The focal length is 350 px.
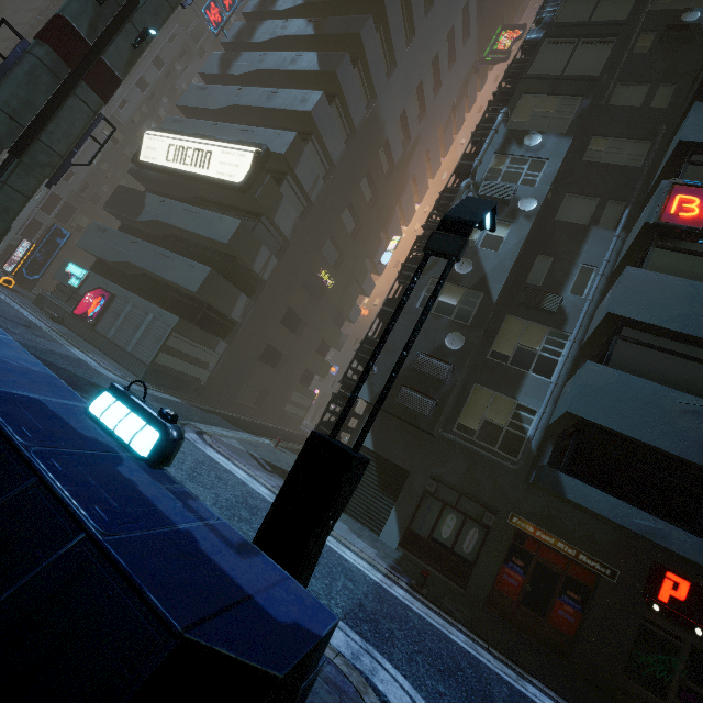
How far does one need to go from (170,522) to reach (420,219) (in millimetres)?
50593

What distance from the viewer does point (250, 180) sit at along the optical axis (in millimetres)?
18938

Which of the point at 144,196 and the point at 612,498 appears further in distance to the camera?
the point at 144,196

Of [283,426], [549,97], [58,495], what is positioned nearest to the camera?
[58,495]

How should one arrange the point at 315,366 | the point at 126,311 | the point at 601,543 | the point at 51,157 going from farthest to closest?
the point at 315,366 → the point at 126,311 → the point at 51,157 → the point at 601,543

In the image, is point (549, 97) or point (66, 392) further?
point (549, 97)

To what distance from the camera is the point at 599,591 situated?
9.98 metres

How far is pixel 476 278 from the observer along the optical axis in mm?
12695

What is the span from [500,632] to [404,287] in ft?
39.5

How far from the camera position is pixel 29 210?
32250 millimetres

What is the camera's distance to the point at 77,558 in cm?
207

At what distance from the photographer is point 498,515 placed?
11.4 meters

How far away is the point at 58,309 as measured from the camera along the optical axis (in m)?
21.0

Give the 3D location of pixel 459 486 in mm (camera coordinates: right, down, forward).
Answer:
(3694, 4594, 12000)

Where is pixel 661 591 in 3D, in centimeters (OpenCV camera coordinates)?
(829, 641, 939)

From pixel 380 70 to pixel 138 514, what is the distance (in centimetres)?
2890

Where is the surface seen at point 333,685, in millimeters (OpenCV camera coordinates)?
(-250, 4620, 4855)

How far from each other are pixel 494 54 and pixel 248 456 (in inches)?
1666

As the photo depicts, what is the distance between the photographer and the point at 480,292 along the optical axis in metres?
12.5

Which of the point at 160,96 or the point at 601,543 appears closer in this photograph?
the point at 601,543

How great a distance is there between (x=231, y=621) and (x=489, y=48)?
46574mm

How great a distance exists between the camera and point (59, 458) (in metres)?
2.78

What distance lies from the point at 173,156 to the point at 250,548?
83.8 ft
